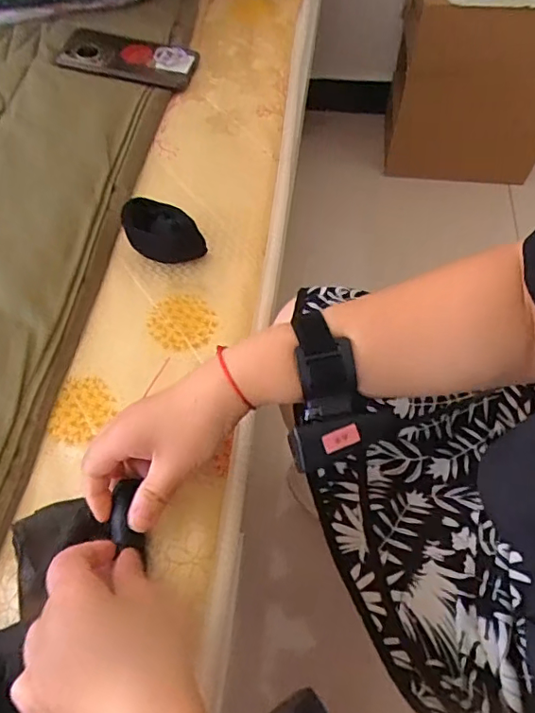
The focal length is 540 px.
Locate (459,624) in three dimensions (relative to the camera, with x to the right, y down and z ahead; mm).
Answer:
(141, 196, 394)

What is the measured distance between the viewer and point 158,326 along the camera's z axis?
0.49 metres

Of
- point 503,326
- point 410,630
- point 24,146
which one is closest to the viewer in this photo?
point 503,326

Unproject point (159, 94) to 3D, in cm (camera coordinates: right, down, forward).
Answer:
(-12.8, -31.1, 63.7)

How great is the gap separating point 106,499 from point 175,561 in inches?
2.58

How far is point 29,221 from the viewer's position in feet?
1.74

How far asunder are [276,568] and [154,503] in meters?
1.03

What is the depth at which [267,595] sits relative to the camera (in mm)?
1289

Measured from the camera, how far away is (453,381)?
35.9cm

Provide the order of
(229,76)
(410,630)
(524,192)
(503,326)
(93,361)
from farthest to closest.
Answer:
(524,192) → (229,76) → (93,361) → (410,630) → (503,326)

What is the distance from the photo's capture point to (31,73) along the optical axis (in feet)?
2.10

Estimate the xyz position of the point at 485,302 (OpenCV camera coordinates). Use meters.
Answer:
(0.132, -0.033, 0.327)

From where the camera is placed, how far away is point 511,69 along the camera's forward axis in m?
0.97

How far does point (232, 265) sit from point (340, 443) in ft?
0.76

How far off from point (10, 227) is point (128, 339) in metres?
0.17

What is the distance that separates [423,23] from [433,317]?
764mm

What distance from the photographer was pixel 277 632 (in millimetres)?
1274

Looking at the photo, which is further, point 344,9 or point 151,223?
point 344,9

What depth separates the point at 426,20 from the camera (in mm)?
866

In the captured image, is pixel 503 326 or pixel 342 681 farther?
pixel 342 681

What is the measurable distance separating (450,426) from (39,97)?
0.57 meters

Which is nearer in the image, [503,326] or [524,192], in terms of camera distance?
[503,326]

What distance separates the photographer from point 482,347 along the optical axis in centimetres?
34.1
